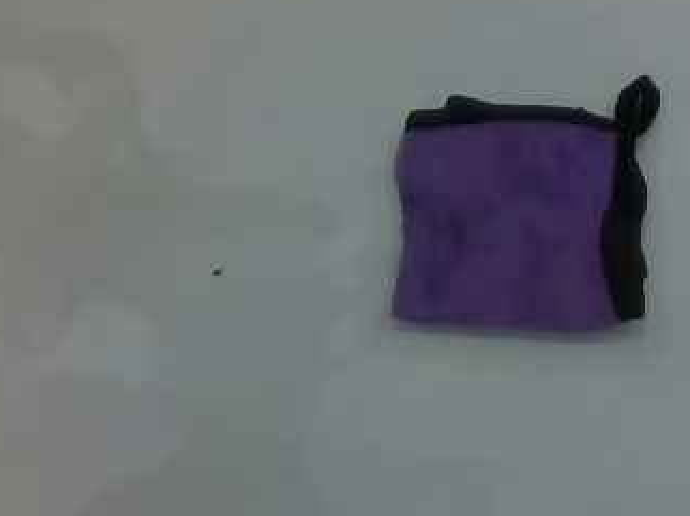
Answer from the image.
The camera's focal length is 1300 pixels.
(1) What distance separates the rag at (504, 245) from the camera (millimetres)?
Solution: 576mm
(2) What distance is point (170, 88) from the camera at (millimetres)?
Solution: 675mm
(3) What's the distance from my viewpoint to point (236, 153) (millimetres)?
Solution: 643mm
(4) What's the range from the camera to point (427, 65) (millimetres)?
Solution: 659mm
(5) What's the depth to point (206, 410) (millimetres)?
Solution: 560mm
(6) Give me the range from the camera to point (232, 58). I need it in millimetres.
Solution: 681mm
